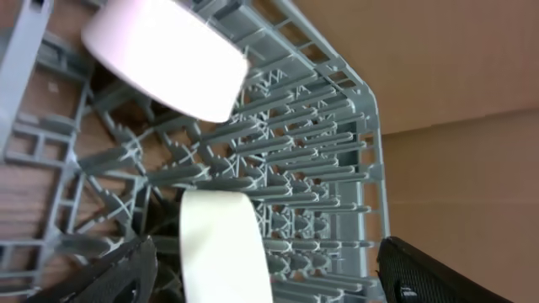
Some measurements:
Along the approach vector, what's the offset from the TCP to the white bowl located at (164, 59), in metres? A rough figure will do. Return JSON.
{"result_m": 0.10}
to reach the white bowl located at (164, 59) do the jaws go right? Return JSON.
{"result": false}
